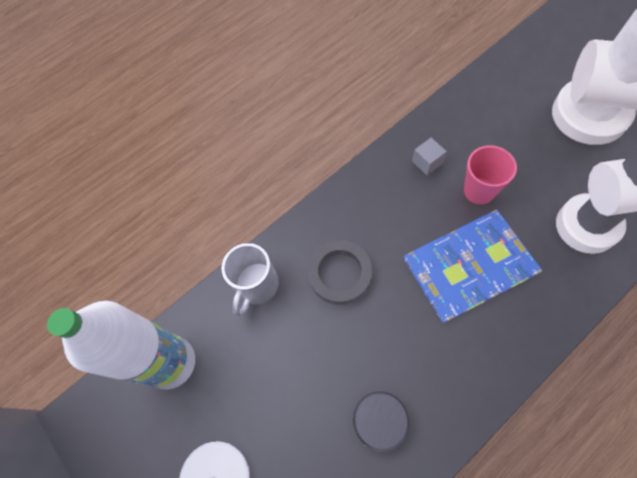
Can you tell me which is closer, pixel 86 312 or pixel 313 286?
pixel 86 312

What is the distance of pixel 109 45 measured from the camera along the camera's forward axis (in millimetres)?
2294

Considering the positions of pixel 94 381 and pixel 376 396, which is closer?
pixel 376 396

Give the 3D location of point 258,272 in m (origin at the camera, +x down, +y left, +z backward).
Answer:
(0.060, 0.109, -0.827)

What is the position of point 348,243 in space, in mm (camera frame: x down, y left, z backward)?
(8, -54, -813)

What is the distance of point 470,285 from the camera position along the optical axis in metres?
0.780

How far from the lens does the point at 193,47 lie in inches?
88.27

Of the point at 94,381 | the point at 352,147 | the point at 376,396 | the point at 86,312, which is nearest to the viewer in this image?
the point at 86,312

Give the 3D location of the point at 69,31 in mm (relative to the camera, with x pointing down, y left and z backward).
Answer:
(-1072, 1287, -2357)

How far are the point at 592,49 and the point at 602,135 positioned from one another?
159 millimetres

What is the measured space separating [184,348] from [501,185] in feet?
1.923

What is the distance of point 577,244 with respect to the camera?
2.562ft

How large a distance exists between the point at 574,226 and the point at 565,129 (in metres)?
0.217

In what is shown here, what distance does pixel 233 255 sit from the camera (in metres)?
0.761

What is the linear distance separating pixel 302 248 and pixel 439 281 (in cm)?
25.1

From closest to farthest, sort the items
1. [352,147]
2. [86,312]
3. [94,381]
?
[86,312] → [94,381] → [352,147]

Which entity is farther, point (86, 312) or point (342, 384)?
point (342, 384)

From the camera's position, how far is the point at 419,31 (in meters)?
2.163

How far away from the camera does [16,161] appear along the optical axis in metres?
2.056

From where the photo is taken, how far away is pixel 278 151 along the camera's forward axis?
196.3cm

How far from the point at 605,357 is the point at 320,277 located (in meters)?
1.243

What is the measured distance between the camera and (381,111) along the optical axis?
200.2cm

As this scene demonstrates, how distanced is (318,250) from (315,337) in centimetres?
15.1
